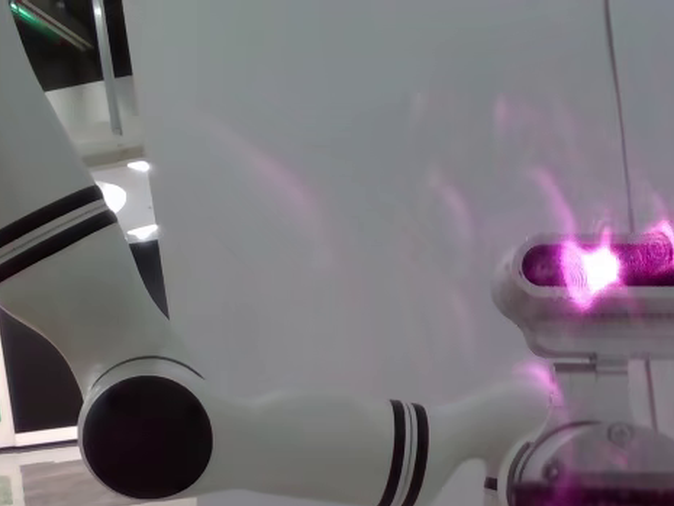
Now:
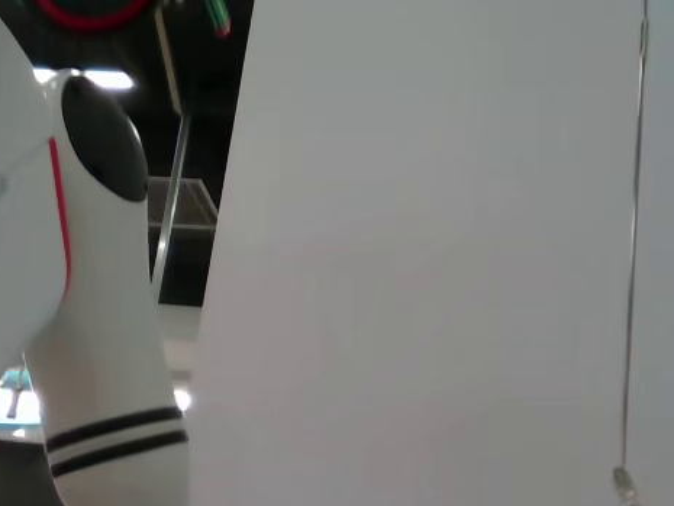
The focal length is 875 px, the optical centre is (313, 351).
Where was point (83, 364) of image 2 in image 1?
out of view
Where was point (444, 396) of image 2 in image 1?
[406, 91]
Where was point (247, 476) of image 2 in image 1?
[226, 236]
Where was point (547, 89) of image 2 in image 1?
out of view
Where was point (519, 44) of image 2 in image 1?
out of view
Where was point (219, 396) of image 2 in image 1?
[173, 161]
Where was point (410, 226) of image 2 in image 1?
out of view
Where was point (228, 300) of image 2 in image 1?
[149, 53]
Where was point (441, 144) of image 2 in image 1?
out of view
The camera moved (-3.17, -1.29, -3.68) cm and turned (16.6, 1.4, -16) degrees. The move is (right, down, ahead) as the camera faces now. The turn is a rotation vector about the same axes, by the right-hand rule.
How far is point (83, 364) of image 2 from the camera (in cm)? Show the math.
In image 1: out of view, so can't triangulate
Depth ≈ 40.3 cm
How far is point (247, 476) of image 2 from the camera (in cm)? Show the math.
In image 1: (226, 236)
Lens distortion: small
Without the rotation = (226, 236) rotated by (-16.6, -1.4, 16) degrees = (204, 465)
Parallax in x = 204 - 247 = -43 px
Pixels from centre = 204 - 313 = -109 px
Depth = (focal length * move right - pixels from centre * move ahead) / parallax = (875 * (-3.17) - (-109) * (-3.68)) / (-43) = (-2773.75 - 401.12) / (-43) = -3174.87 / (-43) = 73.8 cm
